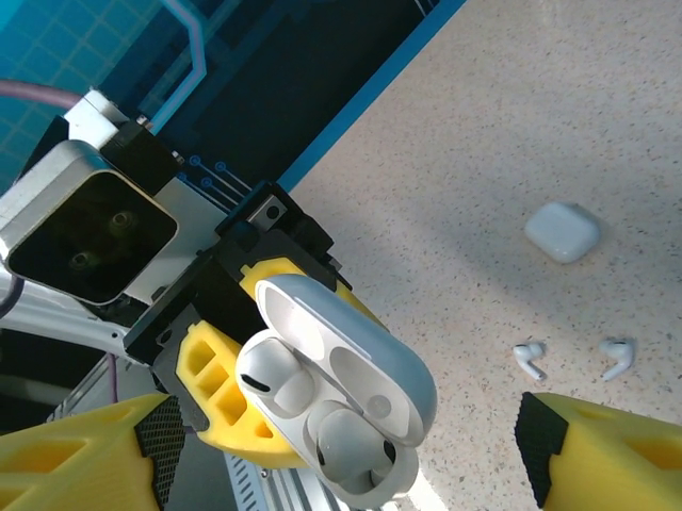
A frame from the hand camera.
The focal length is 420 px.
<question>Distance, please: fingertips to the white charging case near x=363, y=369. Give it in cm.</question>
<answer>Something like 1.0 cm.</answer>
